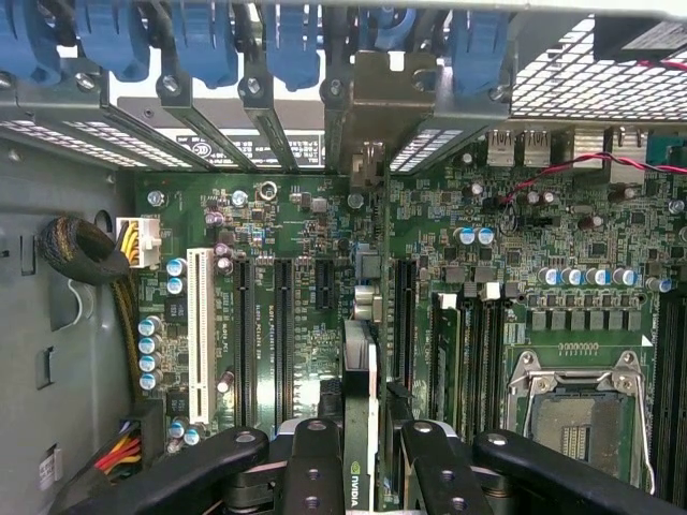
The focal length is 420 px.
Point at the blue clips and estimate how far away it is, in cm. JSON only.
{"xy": [291, 43], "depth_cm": 9.1}
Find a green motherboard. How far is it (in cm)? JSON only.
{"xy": [291, 215], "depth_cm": 21.4}
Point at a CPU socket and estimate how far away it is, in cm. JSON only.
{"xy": [574, 413], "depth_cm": 22.5}
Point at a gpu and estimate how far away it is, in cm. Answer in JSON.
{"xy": [360, 370], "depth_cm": 13.1}
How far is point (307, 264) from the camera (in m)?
0.216
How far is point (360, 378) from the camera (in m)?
0.131
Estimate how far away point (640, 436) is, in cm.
22.8
